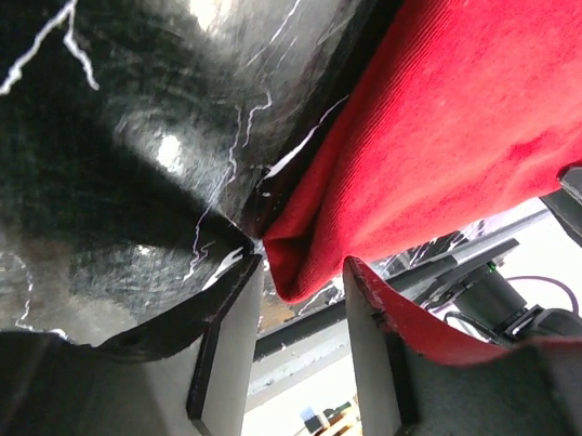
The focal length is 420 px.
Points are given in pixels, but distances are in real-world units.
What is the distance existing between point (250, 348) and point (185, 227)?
0.046 m

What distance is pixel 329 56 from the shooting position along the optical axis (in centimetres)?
9.4

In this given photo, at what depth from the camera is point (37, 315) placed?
10.7 centimetres

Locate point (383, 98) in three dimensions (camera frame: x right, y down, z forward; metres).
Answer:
(0.021, -0.028, 0.097)

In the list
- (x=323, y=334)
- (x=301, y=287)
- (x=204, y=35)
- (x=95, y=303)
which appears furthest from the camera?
(x=323, y=334)

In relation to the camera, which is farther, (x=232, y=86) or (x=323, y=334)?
(x=323, y=334)

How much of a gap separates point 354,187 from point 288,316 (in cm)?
13.5

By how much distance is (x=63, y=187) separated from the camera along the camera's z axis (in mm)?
82

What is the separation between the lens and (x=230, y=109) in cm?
9.0

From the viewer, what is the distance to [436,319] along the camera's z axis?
88 mm

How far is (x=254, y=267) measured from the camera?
13.6 cm

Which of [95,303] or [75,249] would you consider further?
[95,303]

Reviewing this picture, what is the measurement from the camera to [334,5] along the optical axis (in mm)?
84

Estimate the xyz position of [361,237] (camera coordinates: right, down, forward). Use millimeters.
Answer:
(25, 7, 147)

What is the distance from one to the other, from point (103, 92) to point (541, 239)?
2.588 feet

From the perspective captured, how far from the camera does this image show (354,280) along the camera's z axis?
4.60 inches

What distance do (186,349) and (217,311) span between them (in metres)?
0.027

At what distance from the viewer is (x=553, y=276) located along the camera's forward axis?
0.708 metres

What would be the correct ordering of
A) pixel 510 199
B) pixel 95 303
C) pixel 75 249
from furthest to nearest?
pixel 510 199
pixel 95 303
pixel 75 249

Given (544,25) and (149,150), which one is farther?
(544,25)

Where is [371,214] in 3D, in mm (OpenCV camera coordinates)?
(26, -1, 136)

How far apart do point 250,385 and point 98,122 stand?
25.5cm

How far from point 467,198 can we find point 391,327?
131 millimetres
